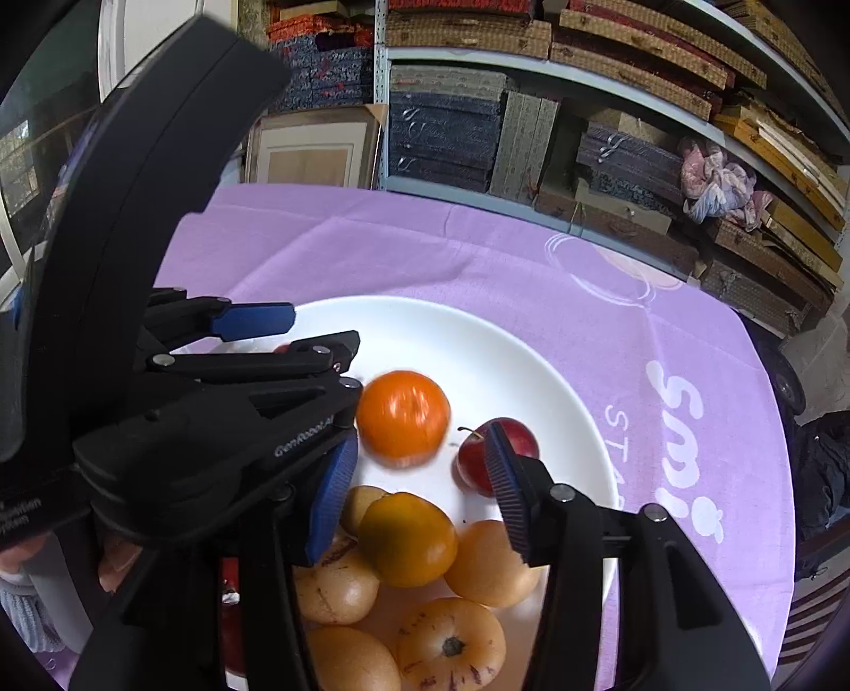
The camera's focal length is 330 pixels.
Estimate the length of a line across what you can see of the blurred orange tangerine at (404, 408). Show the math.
Actual span ≈ 5.1 cm
Edge pixels: (404, 370), (404, 468)
Apparent span = 468 − 370 = 98 px
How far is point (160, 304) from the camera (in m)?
0.114
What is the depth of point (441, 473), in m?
0.166
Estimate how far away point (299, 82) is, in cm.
94.3
